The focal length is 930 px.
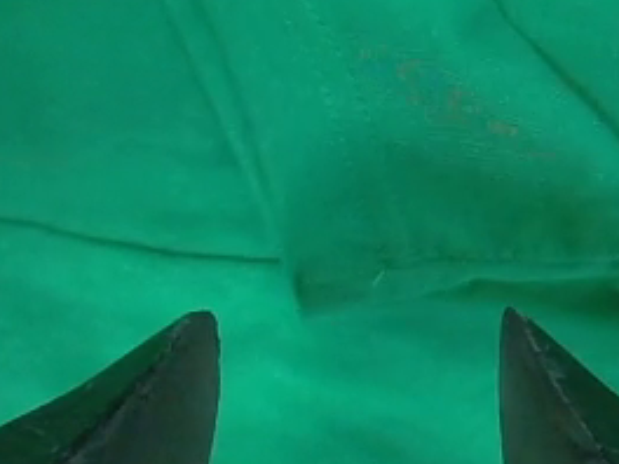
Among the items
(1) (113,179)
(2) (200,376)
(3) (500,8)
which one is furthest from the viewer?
(1) (113,179)

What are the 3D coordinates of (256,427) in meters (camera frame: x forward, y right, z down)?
(0.202, -0.011, 0.042)

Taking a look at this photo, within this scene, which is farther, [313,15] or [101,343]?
[101,343]

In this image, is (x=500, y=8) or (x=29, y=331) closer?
(x=500, y=8)

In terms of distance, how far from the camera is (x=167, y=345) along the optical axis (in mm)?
129

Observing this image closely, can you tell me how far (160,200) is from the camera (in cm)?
18.7

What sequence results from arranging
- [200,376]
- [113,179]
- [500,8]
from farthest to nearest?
[113,179] → [500,8] → [200,376]

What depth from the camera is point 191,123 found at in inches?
7.05

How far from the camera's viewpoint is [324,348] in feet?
0.629

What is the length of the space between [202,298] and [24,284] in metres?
0.039

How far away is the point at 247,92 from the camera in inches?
6.85

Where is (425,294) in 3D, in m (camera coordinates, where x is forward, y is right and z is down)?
(0.179, 0.023, 0.012)

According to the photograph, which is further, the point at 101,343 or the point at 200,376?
the point at 101,343

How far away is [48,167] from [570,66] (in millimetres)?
104

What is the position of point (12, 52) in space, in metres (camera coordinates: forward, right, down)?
(0.181, -0.057, -0.034)

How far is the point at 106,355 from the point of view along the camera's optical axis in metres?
0.204

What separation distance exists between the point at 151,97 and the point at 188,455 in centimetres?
7.6

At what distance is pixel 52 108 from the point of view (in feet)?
0.604

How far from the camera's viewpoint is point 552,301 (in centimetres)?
17.6

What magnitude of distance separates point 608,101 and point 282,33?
6.0 centimetres

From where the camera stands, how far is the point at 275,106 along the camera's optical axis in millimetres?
174

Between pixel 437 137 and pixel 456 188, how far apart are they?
0.010m

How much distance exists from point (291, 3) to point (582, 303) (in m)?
0.079
